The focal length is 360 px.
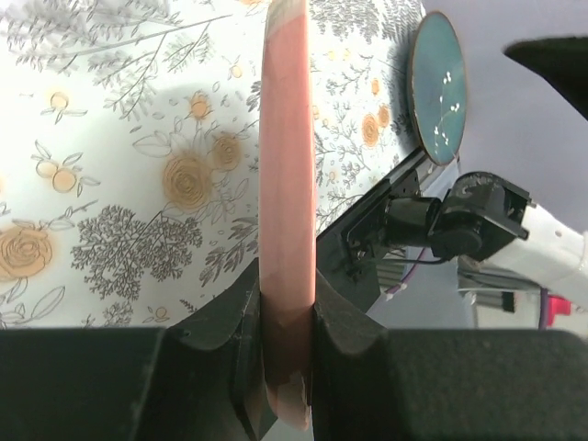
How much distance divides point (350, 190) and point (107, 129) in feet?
0.869

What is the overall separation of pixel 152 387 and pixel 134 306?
0.705ft

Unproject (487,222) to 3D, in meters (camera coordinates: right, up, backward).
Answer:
(0.194, 0.001, -0.346)

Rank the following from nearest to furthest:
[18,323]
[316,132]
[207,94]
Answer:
[18,323], [207,94], [316,132]

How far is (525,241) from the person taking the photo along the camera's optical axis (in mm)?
344

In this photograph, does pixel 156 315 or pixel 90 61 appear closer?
pixel 90 61

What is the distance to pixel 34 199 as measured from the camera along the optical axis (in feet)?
0.606

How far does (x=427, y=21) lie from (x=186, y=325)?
53.0 centimetres

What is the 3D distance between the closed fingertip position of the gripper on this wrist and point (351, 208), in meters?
0.279

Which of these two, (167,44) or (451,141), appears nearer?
(167,44)

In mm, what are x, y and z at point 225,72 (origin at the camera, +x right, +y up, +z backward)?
(-46, 114, -270)

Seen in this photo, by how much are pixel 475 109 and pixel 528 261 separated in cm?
34.9

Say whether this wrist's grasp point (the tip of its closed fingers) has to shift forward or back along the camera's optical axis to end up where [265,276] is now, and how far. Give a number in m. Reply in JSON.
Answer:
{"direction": "back", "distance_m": 0.047}

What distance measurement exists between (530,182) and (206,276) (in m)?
0.596

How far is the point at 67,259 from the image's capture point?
0.197 m

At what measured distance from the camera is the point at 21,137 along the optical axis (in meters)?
0.179

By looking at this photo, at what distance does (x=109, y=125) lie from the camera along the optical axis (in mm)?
211

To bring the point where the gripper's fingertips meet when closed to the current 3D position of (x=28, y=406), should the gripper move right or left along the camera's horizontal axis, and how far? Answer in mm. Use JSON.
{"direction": "left", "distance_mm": 20}

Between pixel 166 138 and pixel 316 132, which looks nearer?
pixel 166 138

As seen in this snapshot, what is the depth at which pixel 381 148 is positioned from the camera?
455 mm

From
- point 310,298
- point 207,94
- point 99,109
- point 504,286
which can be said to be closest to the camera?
point 310,298

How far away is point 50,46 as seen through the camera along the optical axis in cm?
18.6

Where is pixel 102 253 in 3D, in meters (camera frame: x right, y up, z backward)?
(-0.109, -0.017, -0.211)

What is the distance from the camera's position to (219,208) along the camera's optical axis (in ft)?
0.893

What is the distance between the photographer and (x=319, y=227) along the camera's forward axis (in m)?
0.366

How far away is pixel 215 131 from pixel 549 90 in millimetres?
535

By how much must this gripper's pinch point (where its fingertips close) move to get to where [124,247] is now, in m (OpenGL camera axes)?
(-0.098, 0.003, -0.071)
